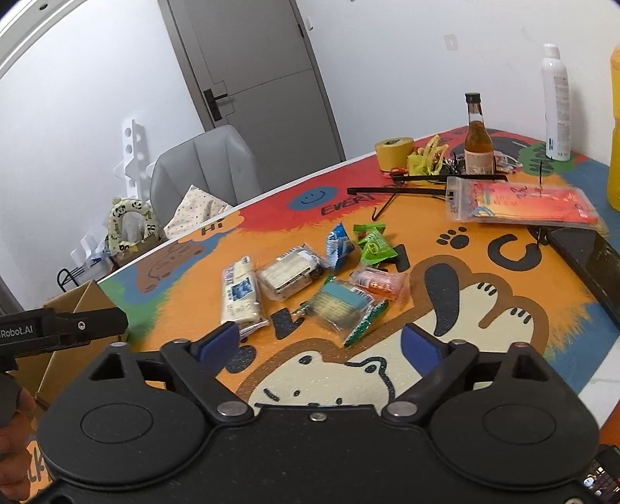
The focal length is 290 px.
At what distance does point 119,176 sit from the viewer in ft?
5.18

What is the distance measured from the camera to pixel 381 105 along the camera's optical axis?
124.8 centimetres

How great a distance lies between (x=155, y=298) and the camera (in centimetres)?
42.4

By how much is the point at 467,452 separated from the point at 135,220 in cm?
198.1

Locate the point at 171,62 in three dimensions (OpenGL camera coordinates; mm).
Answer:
(-971, 1288, -1425)

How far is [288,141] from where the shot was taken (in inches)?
76.92

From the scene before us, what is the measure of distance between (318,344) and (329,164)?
2020 mm

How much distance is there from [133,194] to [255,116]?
98.7cm

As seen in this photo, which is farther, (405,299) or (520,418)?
(405,299)

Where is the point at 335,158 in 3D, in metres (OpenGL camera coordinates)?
(0.133, 0.743, -2.117)

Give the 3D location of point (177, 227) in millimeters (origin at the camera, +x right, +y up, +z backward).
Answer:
(-549, 114, -1044)

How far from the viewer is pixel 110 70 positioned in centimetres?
127.8

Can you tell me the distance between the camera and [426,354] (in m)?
0.10

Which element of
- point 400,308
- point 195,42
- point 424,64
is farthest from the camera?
point 195,42

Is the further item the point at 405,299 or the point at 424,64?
the point at 424,64

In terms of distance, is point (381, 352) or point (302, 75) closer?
point (381, 352)

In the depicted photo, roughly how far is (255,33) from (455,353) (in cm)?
213.9

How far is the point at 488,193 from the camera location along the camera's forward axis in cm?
34.0

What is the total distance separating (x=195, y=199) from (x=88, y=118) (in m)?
1.36

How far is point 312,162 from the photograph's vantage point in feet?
6.83

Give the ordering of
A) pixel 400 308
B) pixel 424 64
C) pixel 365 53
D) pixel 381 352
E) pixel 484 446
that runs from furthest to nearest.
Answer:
pixel 365 53, pixel 424 64, pixel 400 308, pixel 381 352, pixel 484 446

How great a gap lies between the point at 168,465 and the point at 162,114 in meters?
2.10

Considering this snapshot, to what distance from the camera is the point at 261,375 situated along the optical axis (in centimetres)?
25.2
